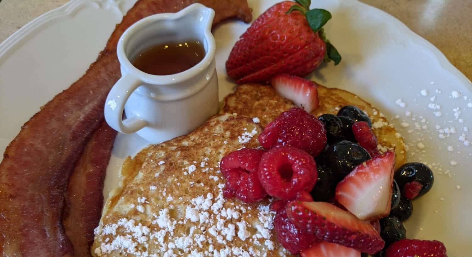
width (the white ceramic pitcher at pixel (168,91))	6.3cm
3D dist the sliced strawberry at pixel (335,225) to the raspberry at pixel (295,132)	4.0cm
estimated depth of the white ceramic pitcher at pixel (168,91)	18.3cm
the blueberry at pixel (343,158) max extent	2.0cm
